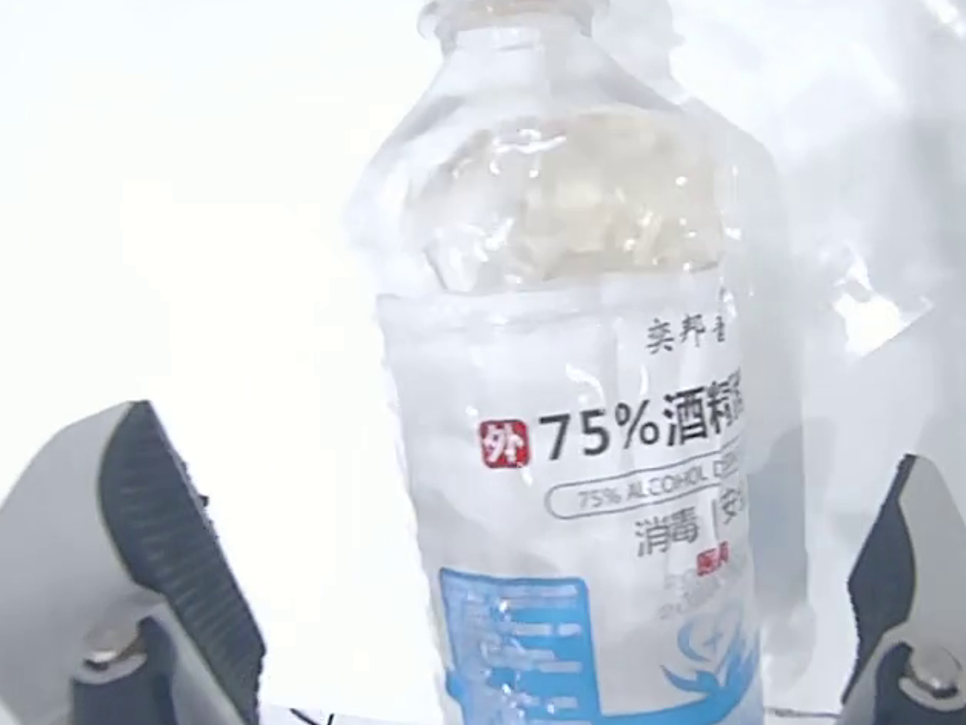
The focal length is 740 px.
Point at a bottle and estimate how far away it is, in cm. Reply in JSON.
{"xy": [542, 236], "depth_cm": 9.4}
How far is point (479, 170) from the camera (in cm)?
9.2
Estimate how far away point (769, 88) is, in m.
0.139
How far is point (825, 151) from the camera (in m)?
0.138
